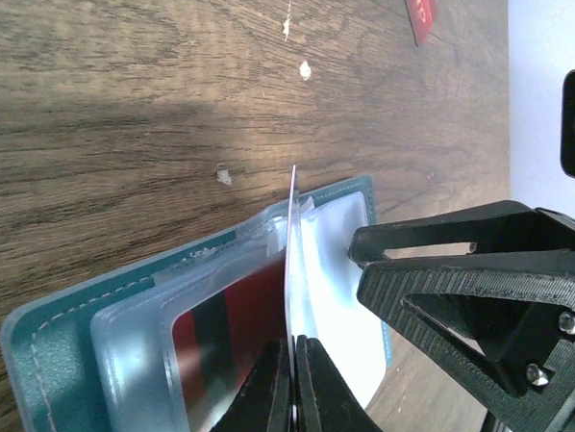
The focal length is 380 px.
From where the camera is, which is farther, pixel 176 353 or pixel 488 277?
pixel 488 277

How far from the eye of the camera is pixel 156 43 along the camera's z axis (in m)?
0.102

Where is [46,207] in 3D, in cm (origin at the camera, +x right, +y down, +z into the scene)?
(-5.2, -0.2, 8.2)

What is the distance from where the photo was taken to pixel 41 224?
0.081 meters

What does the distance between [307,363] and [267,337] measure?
4.2 centimetres

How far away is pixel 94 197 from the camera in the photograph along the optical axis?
0.294 ft

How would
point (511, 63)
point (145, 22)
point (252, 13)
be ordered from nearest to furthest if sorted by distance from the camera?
point (145, 22) → point (252, 13) → point (511, 63)

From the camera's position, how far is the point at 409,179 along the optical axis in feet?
0.790

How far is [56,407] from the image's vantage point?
0.251 ft

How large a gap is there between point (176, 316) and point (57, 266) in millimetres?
29

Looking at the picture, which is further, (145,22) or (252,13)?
(252,13)

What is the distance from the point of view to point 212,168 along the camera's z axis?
117 millimetres

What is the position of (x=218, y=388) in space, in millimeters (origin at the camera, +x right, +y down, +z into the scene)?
(-19, 47, 102)

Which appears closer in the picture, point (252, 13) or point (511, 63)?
point (252, 13)

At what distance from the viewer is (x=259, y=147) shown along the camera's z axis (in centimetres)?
13.3

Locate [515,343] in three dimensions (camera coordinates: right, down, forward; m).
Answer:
(0.080, 0.044, 0.129)

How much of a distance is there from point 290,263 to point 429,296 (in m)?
0.074

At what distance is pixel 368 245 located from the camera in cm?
16.4

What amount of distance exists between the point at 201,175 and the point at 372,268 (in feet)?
0.212

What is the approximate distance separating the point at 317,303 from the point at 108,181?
0.286ft

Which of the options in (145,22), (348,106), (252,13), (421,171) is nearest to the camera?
(145,22)

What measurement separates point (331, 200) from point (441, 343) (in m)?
0.070

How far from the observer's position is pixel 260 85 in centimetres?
13.4
